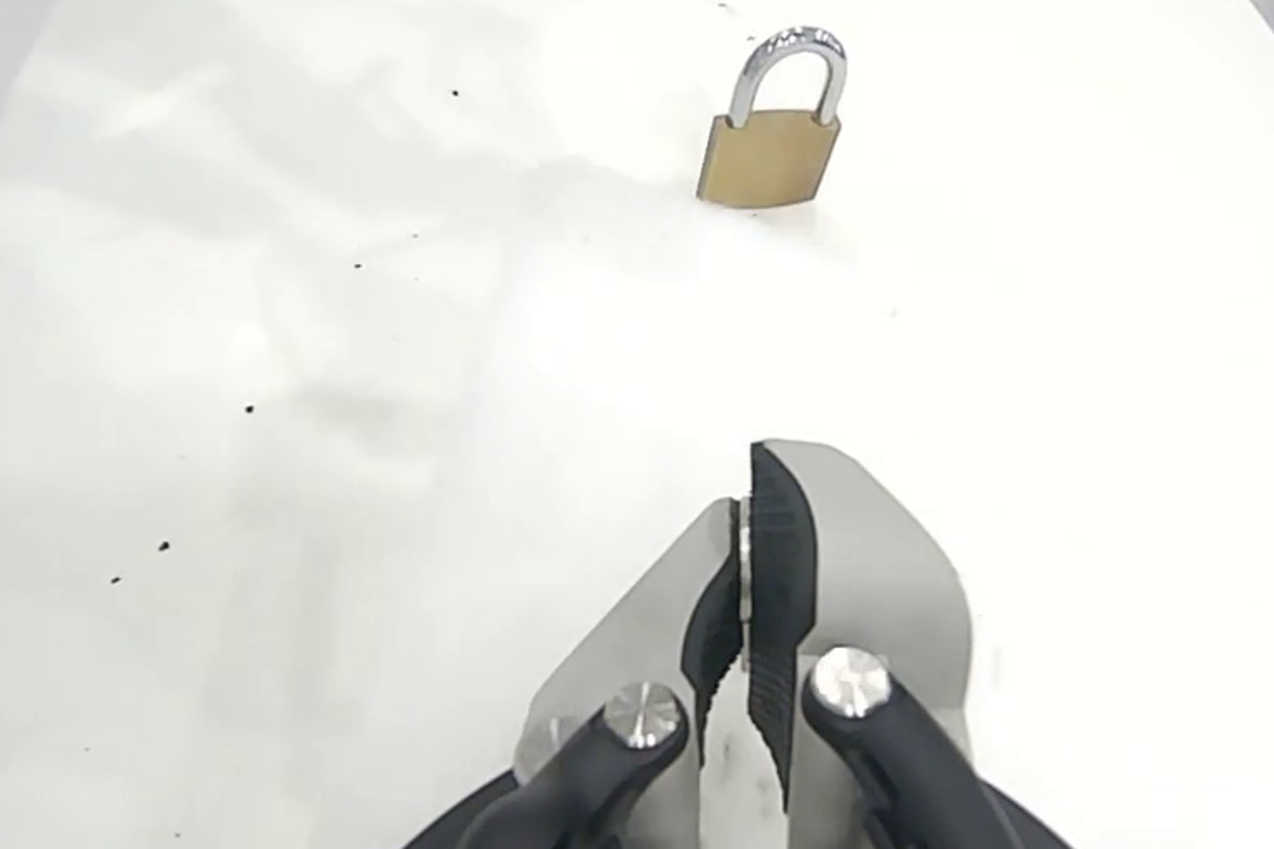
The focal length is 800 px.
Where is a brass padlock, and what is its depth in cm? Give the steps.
Position in the image: (761, 160)
Endpoints: (755, 208), (800, 27)
Apparent size = √((800 − 755)² + (208 − 27)²) = 187 px
Real size ≈ 5.9 cm
Depth = focal length × real size ÷ apparent size = 800 × 5.9 ÷ 187 = 25.2 cm
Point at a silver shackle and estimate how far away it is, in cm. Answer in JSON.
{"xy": [806, 39], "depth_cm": 23.4}
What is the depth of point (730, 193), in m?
0.27
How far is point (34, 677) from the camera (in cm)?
16.4
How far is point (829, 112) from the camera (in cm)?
25.7
